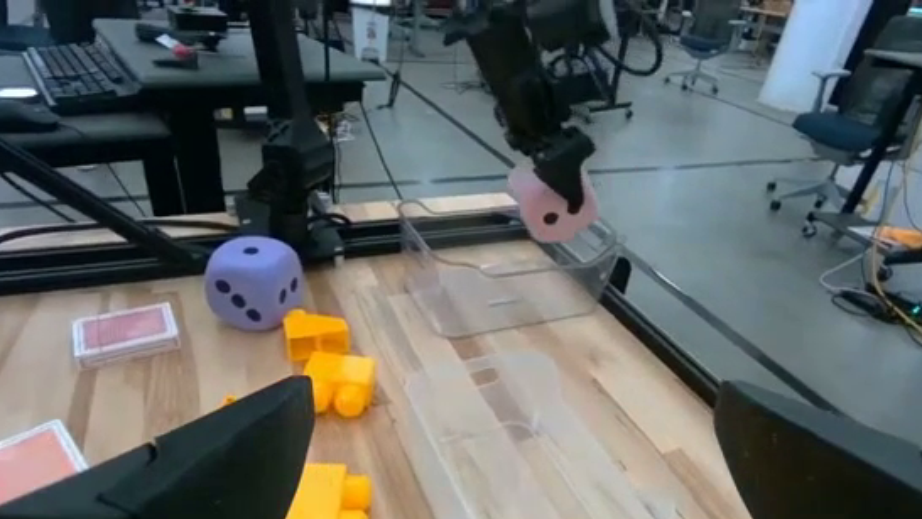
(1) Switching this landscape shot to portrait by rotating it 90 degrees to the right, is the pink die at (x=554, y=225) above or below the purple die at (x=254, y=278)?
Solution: Below.
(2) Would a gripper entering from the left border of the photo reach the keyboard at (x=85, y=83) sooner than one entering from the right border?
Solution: Yes.
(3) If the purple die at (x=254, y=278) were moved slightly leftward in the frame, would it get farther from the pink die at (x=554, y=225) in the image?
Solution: Yes.
